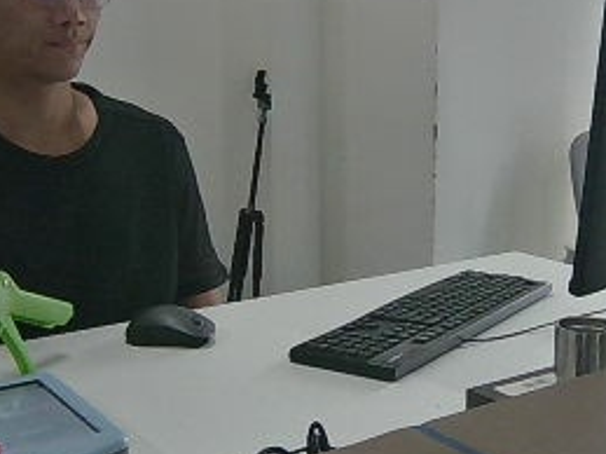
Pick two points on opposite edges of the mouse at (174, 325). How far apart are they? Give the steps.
Actual span ≈ 10.1 cm
Endpoints: (127, 325), (214, 325)
Span in the image = 214 − 127 = 87 px
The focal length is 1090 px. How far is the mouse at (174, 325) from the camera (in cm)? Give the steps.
Depth = focal length × actual span / span in the image = 1090 × 10.1 / 87 = 126.5 cm
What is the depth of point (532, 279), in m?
1.55
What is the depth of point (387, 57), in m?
2.51
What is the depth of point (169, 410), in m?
1.07
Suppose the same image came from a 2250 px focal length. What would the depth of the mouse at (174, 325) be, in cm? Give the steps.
Depth = focal length × actual span / span in the image = 2250 × 10.1 / 87 = 261.2 cm
